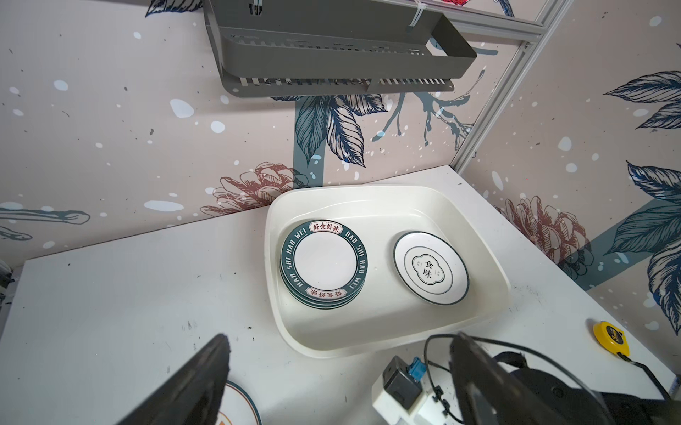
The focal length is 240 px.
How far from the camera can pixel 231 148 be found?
488 millimetres

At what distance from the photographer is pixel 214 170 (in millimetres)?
498

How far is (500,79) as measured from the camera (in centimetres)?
72.4

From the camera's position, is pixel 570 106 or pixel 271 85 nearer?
pixel 271 85

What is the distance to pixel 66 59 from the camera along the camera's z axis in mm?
305

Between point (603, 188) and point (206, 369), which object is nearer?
point (206, 369)

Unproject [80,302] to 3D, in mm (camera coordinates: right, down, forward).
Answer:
(-428, 147, 396)

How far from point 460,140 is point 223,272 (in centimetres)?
83.8

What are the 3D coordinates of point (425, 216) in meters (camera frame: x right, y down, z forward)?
(0.239, 0.022, 0.665)

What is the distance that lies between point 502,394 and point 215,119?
1.640 ft

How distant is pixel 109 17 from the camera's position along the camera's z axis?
30.0cm

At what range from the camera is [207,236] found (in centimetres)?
51.9

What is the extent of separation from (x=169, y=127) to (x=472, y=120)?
0.851m

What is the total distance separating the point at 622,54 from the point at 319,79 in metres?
0.682

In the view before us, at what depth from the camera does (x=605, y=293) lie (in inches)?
24.91

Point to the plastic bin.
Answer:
(368, 338)

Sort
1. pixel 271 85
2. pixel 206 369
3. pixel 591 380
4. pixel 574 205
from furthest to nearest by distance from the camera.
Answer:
1. pixel 574 205
2. pixel 591 380
3. pixel 271 85
4. pixel 206 369

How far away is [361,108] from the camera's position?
57.9 centimetres
